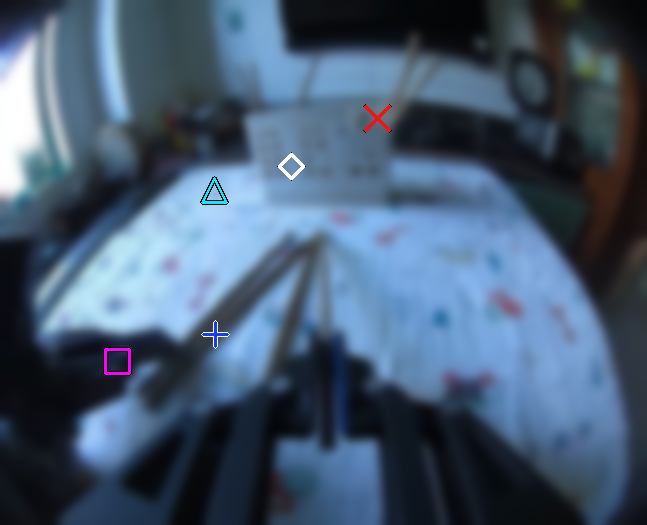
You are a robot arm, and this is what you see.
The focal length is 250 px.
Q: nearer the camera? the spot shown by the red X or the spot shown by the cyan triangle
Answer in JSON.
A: {"answer": "spot shown by the red X"}
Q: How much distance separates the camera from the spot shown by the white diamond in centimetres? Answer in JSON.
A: {"answer_cm": 30.9}
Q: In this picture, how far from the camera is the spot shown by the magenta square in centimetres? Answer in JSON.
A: {"answer_cm": 11.6}
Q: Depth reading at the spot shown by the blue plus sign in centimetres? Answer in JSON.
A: {"answer_cm": 19.5}
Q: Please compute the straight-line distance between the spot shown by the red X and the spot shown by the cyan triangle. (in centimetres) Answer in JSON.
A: {"answer_cm": 34.9}
